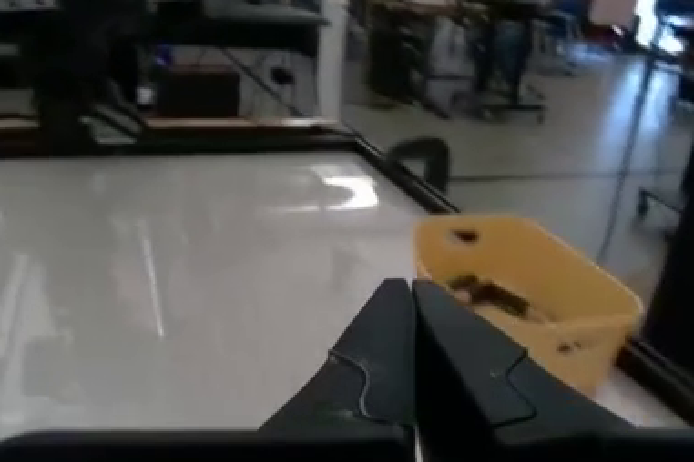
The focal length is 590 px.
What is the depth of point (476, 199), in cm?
305.3
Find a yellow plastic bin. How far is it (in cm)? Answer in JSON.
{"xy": [509, 268], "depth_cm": 48.4}
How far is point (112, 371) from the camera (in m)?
0.349
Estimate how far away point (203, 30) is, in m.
1.037
